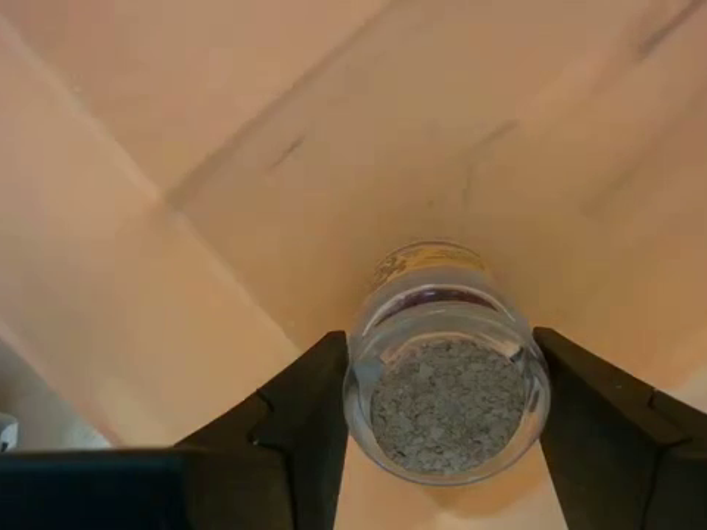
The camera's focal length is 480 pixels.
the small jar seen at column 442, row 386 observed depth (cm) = 8
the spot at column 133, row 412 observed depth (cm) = 15
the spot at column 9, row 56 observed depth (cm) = 14
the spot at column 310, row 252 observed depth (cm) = 14
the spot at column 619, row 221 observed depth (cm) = 13
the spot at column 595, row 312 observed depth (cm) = 14
